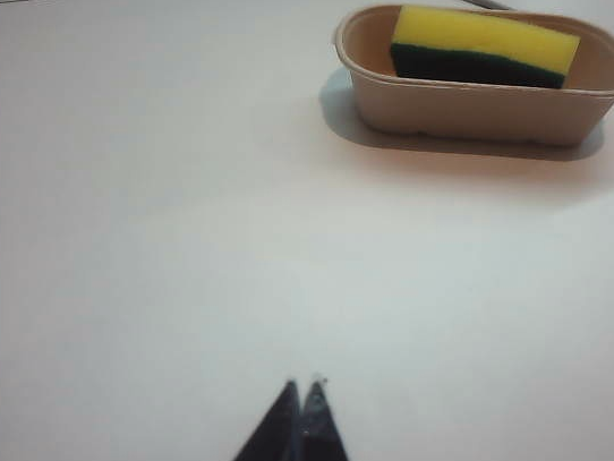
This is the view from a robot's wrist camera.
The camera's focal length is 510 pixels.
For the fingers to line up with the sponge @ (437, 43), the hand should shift 0.057 m right.
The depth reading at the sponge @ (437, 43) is 0.311 m.
